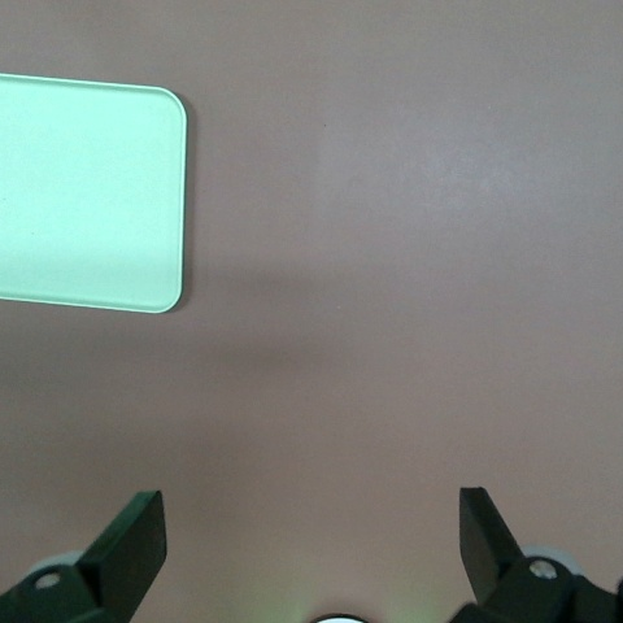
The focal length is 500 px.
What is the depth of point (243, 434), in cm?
65.9
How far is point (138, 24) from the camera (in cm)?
56.9
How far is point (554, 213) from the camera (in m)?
0.590
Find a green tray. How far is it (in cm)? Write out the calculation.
Position in the image: (55, 175)
Endpoints: (43, 301), (63, 79)
Size in the image = sqrt((63 - 43)^2 + (301 - 79)^2) = 223 px
Real size ≈ 26.9 cm
Distance from the camera = focal length * real size / size in the image = 500 * 26.9 / 223 = 60.3 cm
